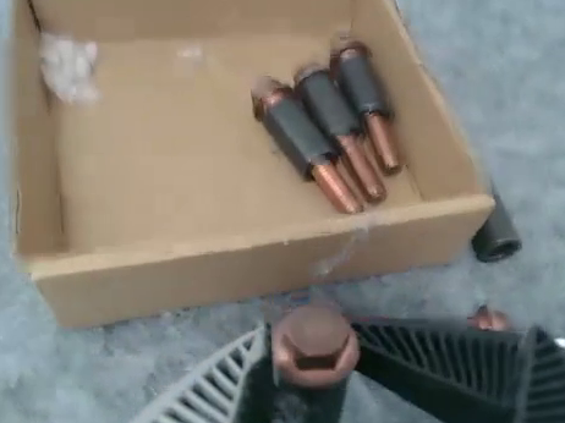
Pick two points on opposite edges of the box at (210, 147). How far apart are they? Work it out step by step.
Actual size ~ 15.1 cm
Endpoints: (10, 154), (465, 139)
Apparent size = sqrt((465 - 10)**2 + (154 - 139)**2) = 455 px
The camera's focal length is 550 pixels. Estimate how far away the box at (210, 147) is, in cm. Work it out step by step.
Depth = focal length * actual size / apparent size = 550 * 15.1 / 455 = 18.3 cm
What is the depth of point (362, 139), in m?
0.23
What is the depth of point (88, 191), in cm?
21.0
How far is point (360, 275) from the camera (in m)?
0.21
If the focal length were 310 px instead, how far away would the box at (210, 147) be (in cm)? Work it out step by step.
Depth = focal length * actual size / apparent size = 310 * 15.1 / 455 = 10.3 cm
